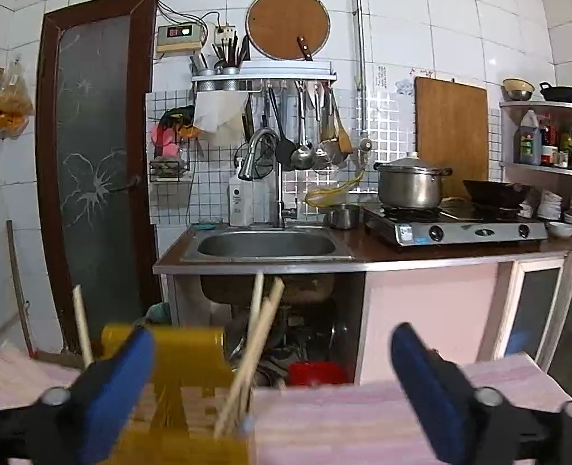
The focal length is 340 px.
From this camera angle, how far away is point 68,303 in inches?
61.29

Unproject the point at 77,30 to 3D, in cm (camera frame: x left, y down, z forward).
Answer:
(102.4, -101.3, 125.6)

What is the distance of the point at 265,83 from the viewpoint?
133.8 cm

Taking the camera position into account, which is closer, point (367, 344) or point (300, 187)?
point (367, 344)

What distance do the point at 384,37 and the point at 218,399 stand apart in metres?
1.618

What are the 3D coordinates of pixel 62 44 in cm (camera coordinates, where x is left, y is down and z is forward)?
(111.1, -95.2, 126.1)

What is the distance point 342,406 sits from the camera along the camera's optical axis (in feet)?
1.242

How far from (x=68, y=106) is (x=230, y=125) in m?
0.861

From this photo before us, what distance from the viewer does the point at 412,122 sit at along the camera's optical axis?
1.476 m

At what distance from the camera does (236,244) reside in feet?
3.903

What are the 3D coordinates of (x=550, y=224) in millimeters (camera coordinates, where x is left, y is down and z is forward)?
(-1287, -39, 1302)

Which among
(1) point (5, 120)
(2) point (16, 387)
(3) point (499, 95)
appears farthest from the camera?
(3) point (499, 95)

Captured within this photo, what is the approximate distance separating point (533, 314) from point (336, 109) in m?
1.206

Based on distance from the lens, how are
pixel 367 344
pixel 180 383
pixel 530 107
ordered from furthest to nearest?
pixel 530 107 > pixel 367 344 > pixel 180 383

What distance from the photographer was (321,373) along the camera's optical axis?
1220mm

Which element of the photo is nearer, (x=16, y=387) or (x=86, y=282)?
(x=16, y=387)

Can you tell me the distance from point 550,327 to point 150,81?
81.47 inches

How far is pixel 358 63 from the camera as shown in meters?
1.395

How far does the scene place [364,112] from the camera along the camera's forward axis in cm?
142.5

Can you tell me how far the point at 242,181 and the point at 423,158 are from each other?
838 mm

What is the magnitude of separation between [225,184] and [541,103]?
63.45 inches

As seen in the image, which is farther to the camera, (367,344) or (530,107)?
(530,107)

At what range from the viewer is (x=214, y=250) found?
1.108 m
